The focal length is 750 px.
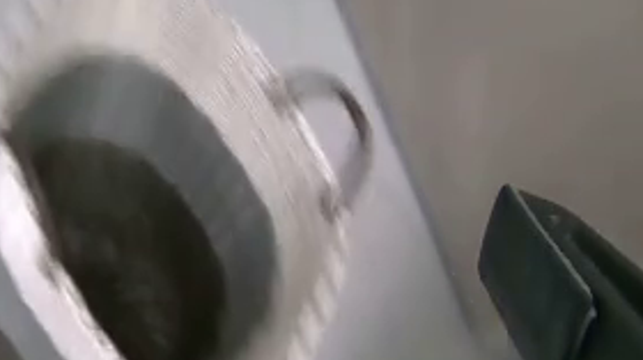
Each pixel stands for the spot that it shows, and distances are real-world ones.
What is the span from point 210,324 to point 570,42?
69.6 cm

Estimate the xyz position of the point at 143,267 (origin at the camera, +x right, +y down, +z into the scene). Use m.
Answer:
(-0.257, 0.126, 1.045)

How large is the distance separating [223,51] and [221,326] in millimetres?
355

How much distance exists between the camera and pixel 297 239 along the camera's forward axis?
84.5 cm

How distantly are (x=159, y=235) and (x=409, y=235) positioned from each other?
1.791 feet

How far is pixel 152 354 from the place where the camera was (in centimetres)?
97.8

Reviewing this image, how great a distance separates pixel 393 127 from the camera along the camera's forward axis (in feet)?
5.054

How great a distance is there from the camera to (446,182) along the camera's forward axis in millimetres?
1434

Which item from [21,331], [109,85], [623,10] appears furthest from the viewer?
[623,10]

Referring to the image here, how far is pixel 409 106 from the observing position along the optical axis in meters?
1.507

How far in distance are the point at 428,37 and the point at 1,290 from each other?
0.980 meters

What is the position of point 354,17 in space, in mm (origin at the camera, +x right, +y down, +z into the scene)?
(59, -338, 1631)

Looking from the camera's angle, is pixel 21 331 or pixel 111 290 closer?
pixel 21 331

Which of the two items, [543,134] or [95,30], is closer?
[95,30]

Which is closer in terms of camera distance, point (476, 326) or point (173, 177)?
point (173, 177)

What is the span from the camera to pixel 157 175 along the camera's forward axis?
1.050 m

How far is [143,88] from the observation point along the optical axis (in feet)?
3.180

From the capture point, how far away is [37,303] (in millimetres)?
657

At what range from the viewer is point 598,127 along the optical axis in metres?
1.205

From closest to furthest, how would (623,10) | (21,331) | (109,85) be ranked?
(21,331) < (109,85) < (623,10)

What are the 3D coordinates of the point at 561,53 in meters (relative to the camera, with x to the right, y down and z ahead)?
(0.353, -0.189, 1.252)

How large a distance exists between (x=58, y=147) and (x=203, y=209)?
0.222 m

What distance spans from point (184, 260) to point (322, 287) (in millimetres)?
380
